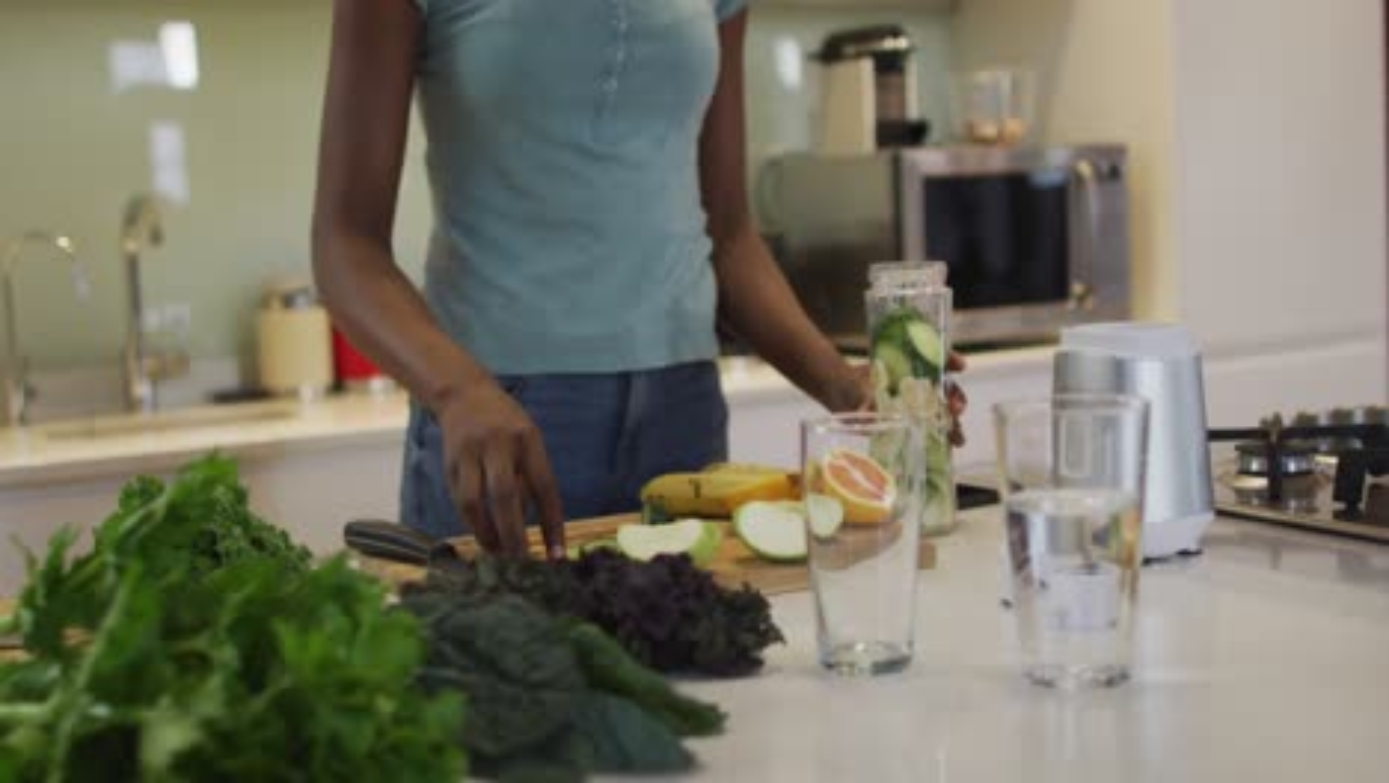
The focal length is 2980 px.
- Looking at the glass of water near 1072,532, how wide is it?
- About 0.076 m
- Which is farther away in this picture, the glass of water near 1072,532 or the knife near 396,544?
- The knife
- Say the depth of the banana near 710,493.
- About 2.130 m
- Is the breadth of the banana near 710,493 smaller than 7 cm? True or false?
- True
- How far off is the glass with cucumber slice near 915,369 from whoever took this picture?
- About 2.096 m
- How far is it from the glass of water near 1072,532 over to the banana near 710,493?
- About 0.481 m
